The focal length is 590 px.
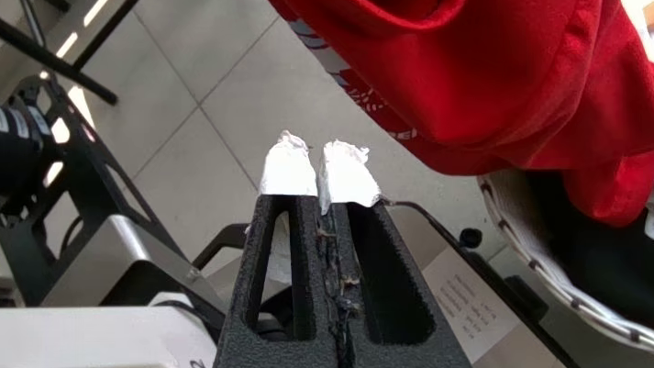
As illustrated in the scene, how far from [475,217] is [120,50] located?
0.94 m

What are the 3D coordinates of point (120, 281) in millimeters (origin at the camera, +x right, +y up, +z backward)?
(-169, -79, -471)

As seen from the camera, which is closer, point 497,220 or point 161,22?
point 497,220

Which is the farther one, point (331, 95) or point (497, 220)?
point (331, 95)

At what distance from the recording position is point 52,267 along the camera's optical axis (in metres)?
0.52

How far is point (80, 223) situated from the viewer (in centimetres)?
54.4

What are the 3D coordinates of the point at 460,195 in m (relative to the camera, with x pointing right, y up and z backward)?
(0.197, -0.017, -0.915)

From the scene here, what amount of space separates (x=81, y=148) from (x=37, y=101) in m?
0.12

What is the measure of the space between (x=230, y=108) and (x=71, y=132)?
25.04 inches

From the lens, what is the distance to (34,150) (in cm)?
54.7

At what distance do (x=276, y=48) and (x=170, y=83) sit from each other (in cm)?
28.0

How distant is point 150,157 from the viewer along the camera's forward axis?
1260mm

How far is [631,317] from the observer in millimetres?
505

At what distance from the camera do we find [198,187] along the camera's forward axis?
1175 mm

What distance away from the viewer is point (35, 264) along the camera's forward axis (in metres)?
0.54

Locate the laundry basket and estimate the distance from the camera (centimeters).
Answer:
(592, 311), 48.8 centimeters

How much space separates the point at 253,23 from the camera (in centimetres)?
119.9
